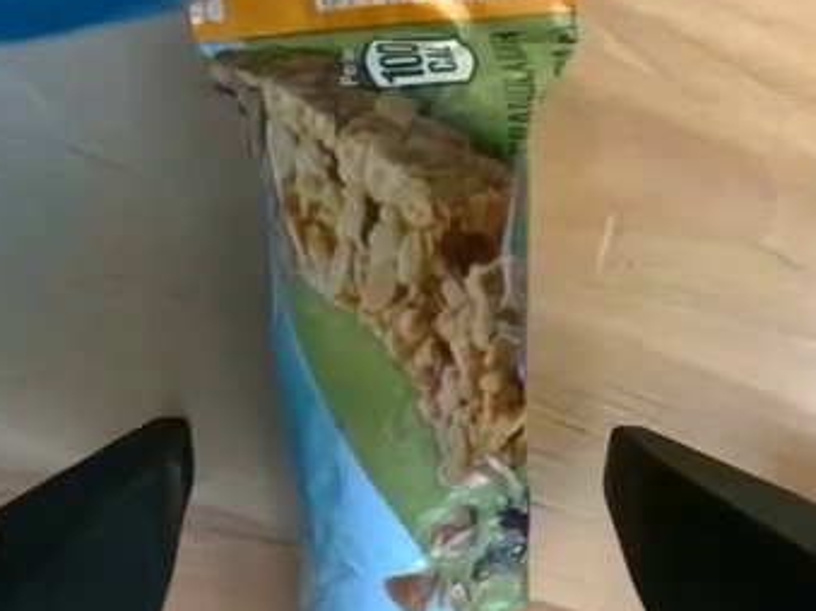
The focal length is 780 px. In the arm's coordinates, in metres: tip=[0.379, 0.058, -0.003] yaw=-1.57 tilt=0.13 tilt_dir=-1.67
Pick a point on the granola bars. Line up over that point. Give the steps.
Granola bars: pixel (408, 347)
Spot straight below the gripper: (412, 464)
Offset right in the image ≈ -0.006 m
Offset up in the image ≈ 0.027 m
Image right, in the arm's axes = (cos(yaw), sin(yaw)) = (cos(-1.57), sin(-1.57)) = (0.001, -1.000)
Image up, in the arm's axes = (-sin(yaw), cos(yaw)) = (1.000, 0.001)
Move = offset right * image right + offset up * image up = -0.006 * (0.001, -1.000) + 0.027 * (1.000, 0.001) = (0.027, 0.006) m
New position = tip + move = (0.379, 0.058) + (0.027, 0.006) = (0.406, 0.064) m
Distance to move = sqrt(0.027^2 + 0.006^2) = 0.028 m
Already lined up (within 0.02 m)? 0.028 >= 0.02, so no
